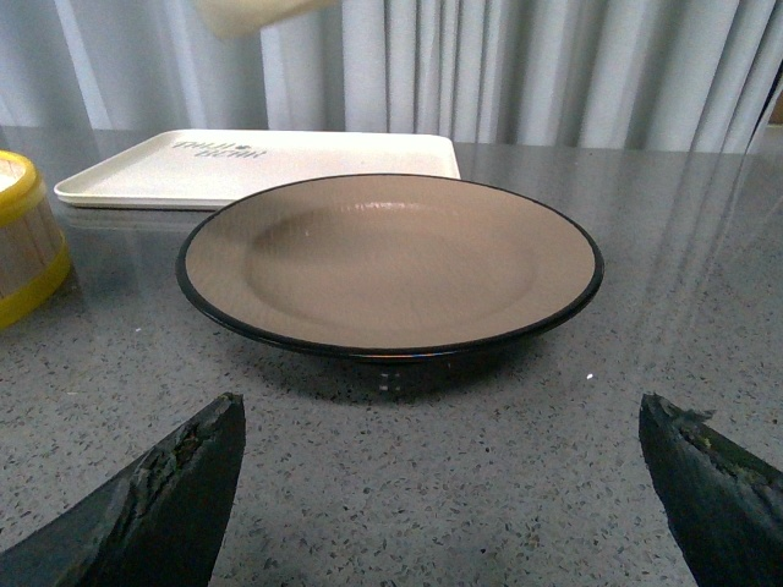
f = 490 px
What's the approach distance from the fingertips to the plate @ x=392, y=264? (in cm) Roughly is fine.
20 centimeters
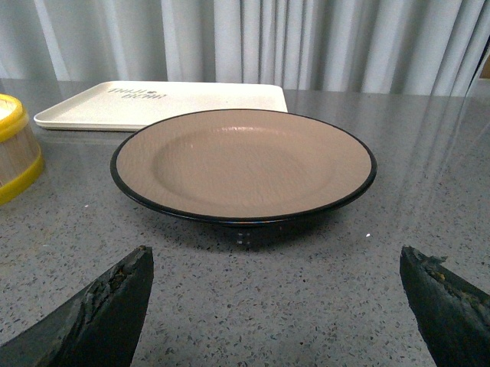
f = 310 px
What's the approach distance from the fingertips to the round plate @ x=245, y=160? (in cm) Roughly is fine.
21 centimeters
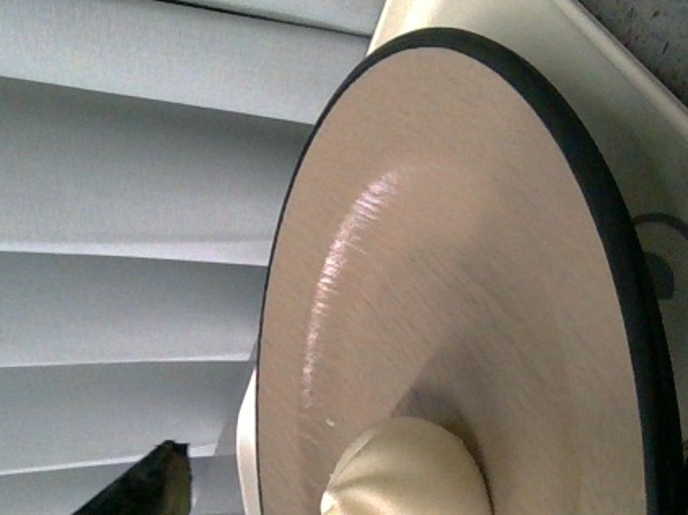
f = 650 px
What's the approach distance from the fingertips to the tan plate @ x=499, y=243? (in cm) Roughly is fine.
8 centimeters
